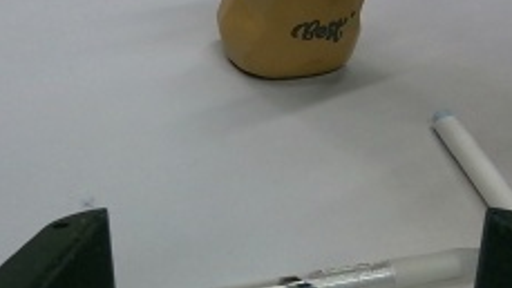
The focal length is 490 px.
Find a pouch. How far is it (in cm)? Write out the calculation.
Pixel: (298, 1)
Endpoints: (220, 6), (361, 6)
Apparent size = 361 - 220 = 141 px
Real size ≈ 7.8 cm
Distance from the camera = focal length · real size / apparent size = 490 · 7.8 / 141 = 27.1 cm
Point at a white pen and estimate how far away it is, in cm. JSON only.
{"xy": [479, 164], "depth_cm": 23.3}
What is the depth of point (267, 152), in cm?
23.6
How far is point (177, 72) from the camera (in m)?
0.28
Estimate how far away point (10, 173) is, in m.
0.20
